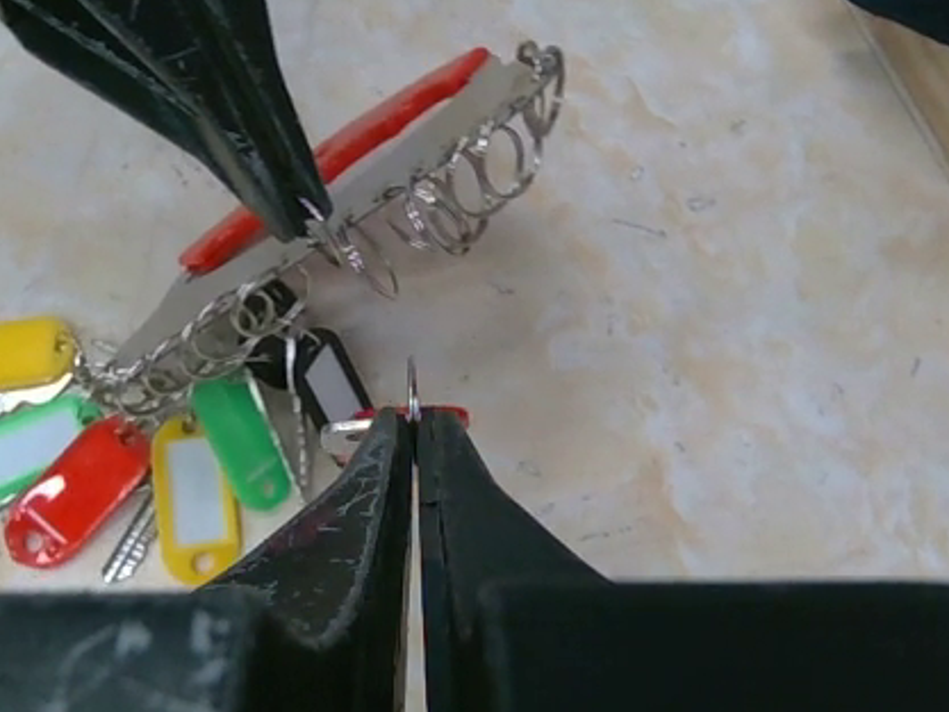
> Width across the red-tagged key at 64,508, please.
Approx. 2.1 cm
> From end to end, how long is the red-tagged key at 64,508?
Approx. 4.7 cm
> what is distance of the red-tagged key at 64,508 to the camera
Approx. 24.7 cm
